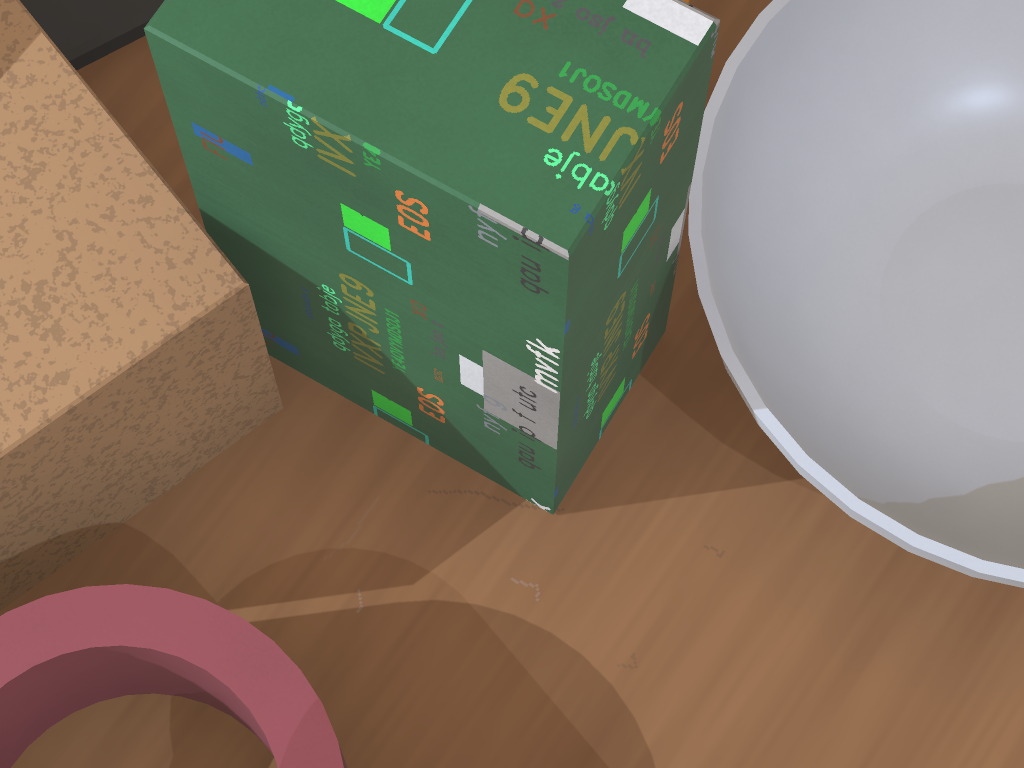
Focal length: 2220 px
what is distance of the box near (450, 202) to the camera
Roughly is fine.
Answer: The distance between the camera and the box near (450, 202) comes out to 41 cm.
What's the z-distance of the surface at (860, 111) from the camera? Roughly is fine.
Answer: The surface at (860, 111) sits 57 cm from the camera.
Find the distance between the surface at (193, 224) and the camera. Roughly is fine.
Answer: The surface at (193, 224) lies at roughly 49 cm from the camera.
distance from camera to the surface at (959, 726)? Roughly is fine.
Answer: The z-distance from the camera to the surface at (959, 726) is 53 cm.
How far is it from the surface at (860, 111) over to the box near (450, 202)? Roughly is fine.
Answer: The actual distance between the surface at (860, 111) and the box near (450, 202) is close to 19 cm.
